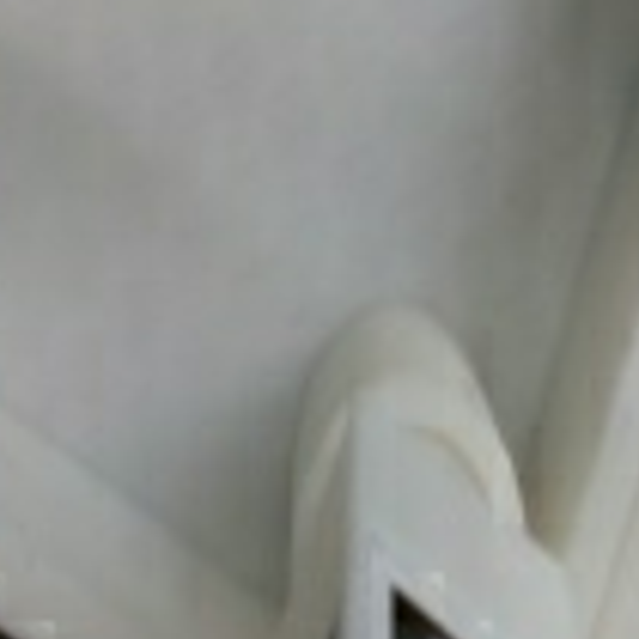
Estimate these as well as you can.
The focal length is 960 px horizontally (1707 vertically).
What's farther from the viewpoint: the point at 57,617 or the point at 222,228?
The point at 222,228.
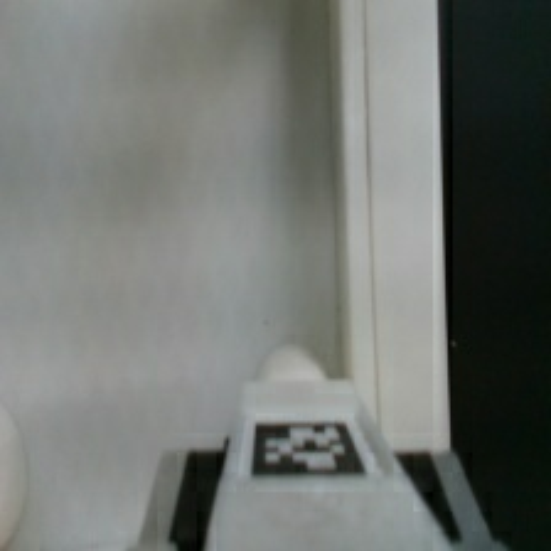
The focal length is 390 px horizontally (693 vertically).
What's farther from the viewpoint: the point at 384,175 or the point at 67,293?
The point at 67,293.
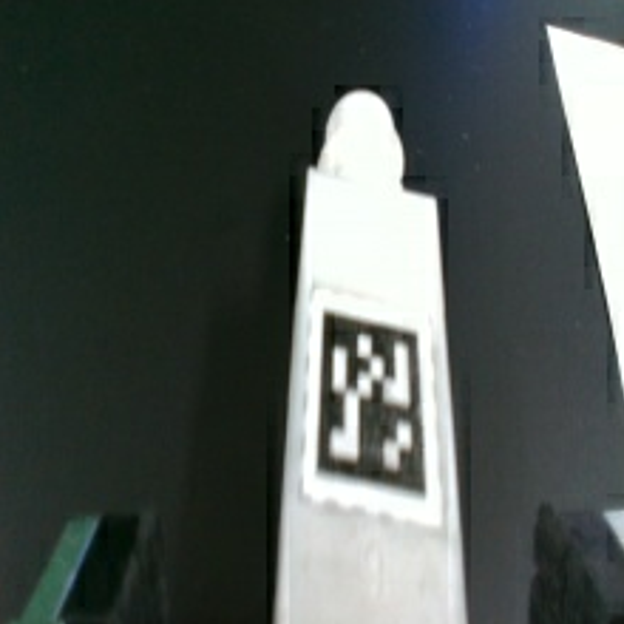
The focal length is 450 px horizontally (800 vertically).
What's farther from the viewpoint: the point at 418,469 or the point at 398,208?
The point at 398,208.
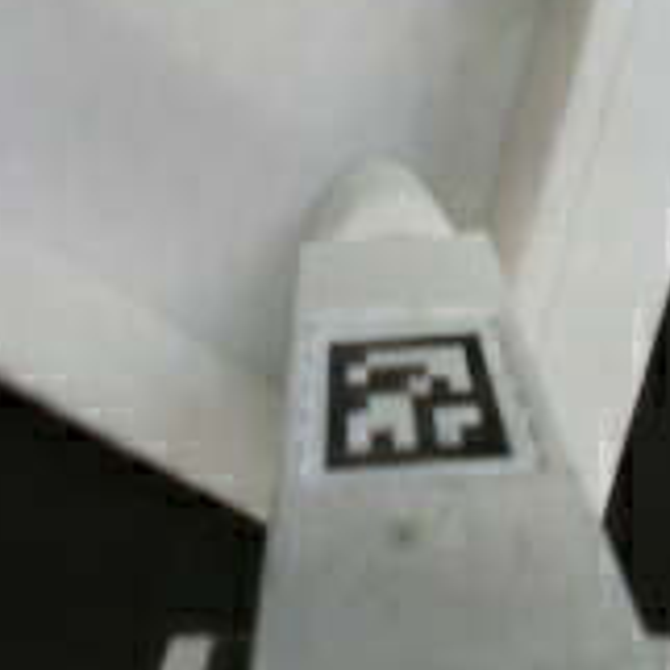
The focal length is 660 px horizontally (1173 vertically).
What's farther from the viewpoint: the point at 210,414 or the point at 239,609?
The point at 239,609.
